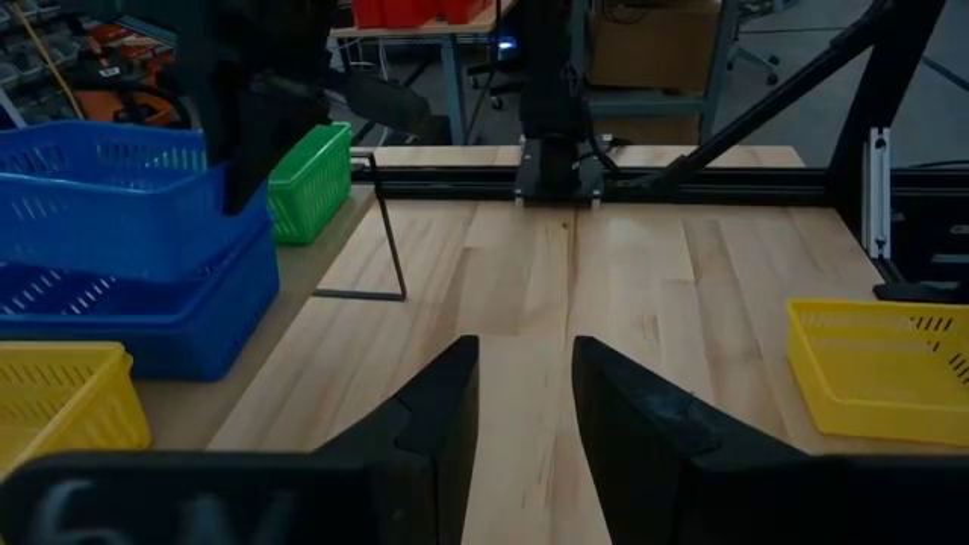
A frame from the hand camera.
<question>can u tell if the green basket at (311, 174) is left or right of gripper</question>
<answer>Left, no doubt.</answer>
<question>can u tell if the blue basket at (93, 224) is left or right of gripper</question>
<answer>Left, no doubt.</answer>
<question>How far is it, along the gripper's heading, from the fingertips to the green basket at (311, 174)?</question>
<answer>Something like 28.5 cm.</answer>
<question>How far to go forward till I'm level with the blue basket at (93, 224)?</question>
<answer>14.3 cm along the approach axis.</answer>
